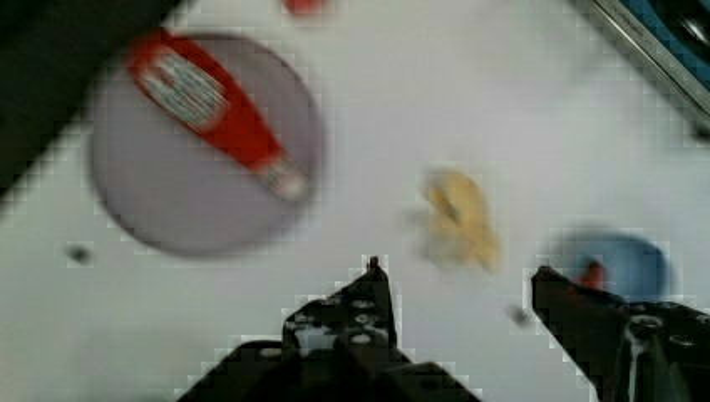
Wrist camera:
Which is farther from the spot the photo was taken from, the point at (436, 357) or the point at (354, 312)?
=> point at (436, 357)
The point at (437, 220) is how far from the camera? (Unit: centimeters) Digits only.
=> 56.8
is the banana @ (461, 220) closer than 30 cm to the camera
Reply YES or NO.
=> NO
